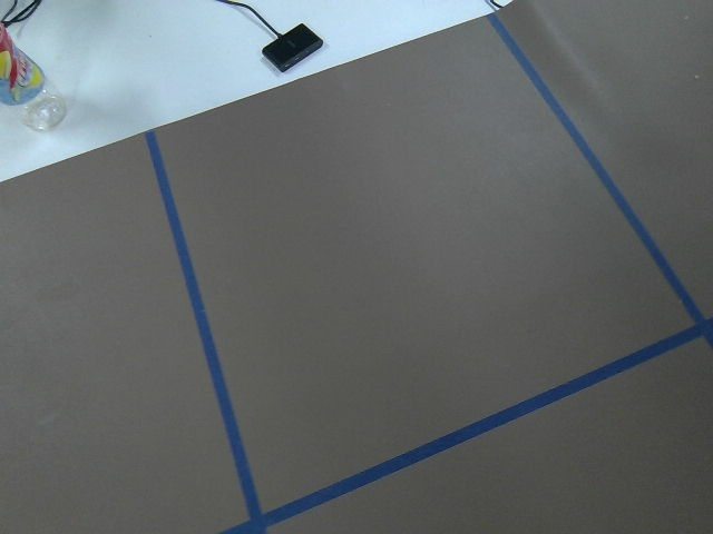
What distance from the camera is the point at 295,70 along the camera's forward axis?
0.606 meters

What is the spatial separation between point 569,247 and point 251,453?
33.4 cm

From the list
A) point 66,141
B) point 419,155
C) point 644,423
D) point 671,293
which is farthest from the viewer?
point 66,141

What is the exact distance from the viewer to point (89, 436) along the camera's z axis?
429mm

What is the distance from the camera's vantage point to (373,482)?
0.408 meters

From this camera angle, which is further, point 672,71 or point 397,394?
point 672,71

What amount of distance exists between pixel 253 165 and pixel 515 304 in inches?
11.30

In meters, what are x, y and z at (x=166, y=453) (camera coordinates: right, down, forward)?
(-0.155, 0.151, 0.422)

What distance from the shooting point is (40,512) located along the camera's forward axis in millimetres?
409

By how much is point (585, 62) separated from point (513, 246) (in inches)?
9.35

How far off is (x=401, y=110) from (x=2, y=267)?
1.378ft

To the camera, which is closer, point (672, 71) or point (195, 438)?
point (195, 438)

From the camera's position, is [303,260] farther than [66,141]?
No

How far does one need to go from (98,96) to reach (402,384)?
0.482 m

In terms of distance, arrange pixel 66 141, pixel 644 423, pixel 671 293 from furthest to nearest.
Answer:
1. pixel 66 141
2. pixel 671 293
3. pixel 644 423

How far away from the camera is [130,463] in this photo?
0.420 metres

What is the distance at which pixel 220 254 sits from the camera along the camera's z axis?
48.6 centimetres

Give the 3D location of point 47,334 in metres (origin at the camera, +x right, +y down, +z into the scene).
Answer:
(-0.278, 0.059, 0.463)

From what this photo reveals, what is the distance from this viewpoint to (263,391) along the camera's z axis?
43.8 centimetres

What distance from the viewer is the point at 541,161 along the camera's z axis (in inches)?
20.11

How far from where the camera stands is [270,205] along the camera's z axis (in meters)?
0.504

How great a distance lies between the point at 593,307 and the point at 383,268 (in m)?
0.187

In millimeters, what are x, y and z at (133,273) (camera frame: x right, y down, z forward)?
(-208, 4, 482)
